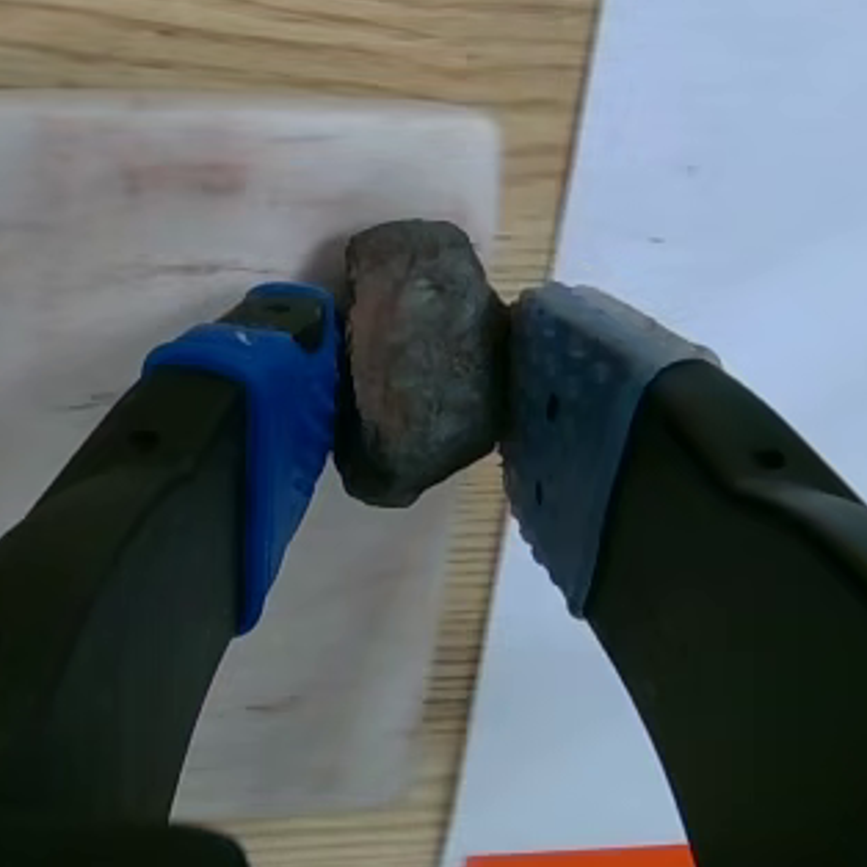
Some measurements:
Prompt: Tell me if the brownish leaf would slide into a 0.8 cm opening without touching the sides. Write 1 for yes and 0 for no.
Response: I can't see the brownish leaf here.

